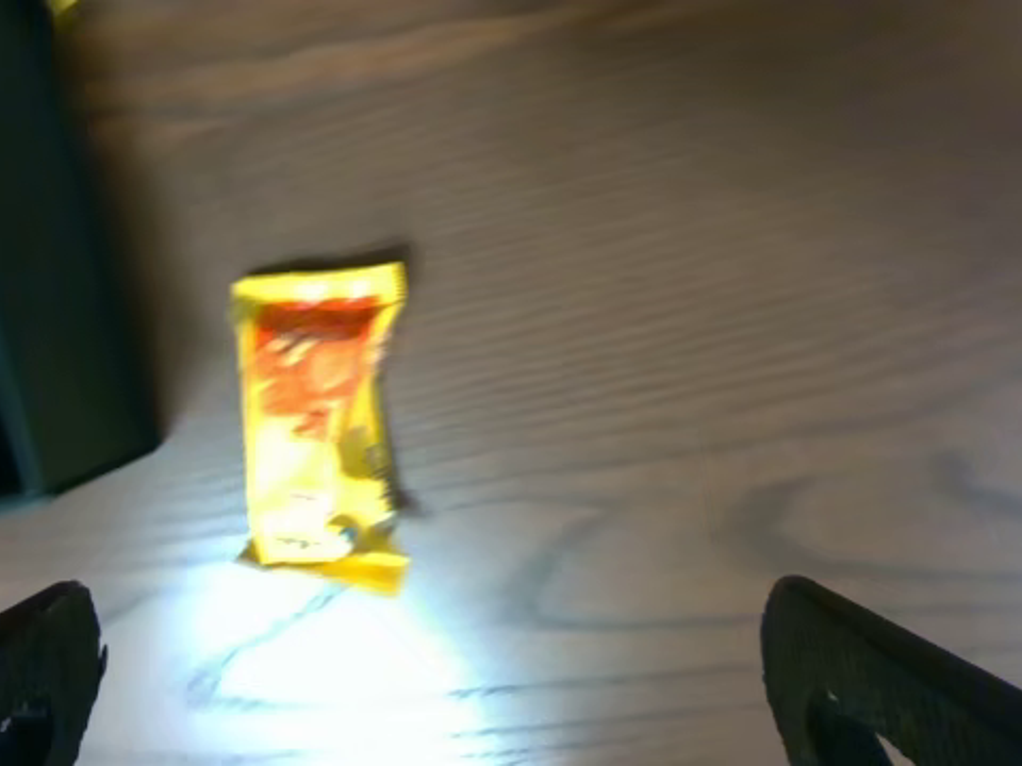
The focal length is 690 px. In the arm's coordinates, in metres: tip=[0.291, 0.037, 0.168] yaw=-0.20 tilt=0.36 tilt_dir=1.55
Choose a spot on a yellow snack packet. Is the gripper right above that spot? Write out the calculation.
Yellow snack packet: at (314, 318)
Spot straight below the gripper: (452, 434)
Offset right in the picture ≈ -0.050 m
Offset up in the picture ≈ 0.046 m
Picture right, in the arm's axes = (cos(yaw), sin(yaw)) = (cos(-0.20), sin(-0.20)) = (0.980, -0.199)
Picture up, in the arm's axes = (-sin(yaw), cos(yaw)) = (0.199, 0.980)
Move = offset right · picture right + offset up · picture up = -0.050 · (0.980, -0.199) + 0.046 · (0.199, 0.980) = (-0.040, 0.055) m
Target = tip + move = (0.291, 0.037) + (-0.040, 0.055) = (0.251, 0.092) m
Distance to move = √((-0.040)² + 0.055²) = 0.068 m
Lined up (within 0.02 m)? 0.068 ≥ 0.02, so no
